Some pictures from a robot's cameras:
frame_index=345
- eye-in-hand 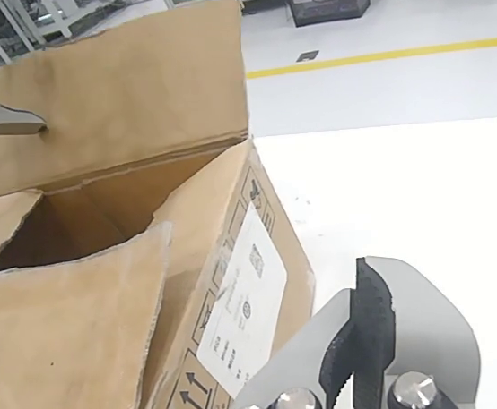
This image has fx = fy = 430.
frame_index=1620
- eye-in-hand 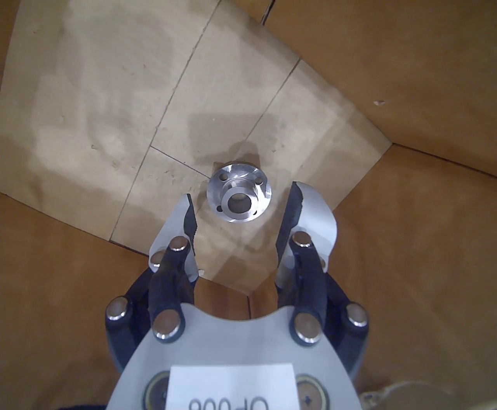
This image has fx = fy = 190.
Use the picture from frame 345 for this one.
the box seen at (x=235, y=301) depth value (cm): 27.2
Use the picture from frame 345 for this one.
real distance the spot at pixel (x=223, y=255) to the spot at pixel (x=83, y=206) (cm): 19.0
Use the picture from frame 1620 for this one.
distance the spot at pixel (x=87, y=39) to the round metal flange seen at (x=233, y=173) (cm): 13.0
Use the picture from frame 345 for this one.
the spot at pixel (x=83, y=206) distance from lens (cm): 41.2
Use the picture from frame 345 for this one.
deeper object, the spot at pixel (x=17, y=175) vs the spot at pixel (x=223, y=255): spot at pixel (x=17, y=175)
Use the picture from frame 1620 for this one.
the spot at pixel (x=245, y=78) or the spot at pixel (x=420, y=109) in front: spot at pixel (x=420, y=109)
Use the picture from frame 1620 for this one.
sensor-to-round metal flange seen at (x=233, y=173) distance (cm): 14.9
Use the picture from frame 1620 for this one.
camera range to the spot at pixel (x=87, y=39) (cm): 11.1
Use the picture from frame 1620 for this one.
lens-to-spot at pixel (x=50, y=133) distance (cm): 13.5
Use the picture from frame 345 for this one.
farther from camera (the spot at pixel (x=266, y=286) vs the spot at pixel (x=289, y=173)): spot at pixel (x=289, y=173)
